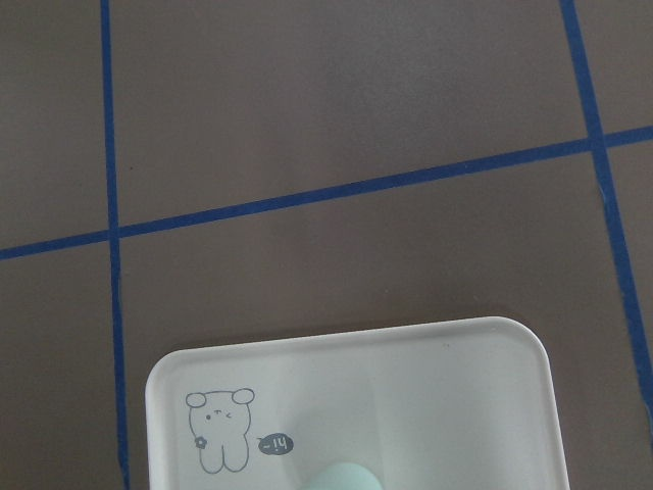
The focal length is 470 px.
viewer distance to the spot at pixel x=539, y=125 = 352 mm
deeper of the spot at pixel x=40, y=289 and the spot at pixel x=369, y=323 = the spot at pixel x=40, y=289
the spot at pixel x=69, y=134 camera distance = 451 mm
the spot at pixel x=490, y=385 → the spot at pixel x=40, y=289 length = 401 mm
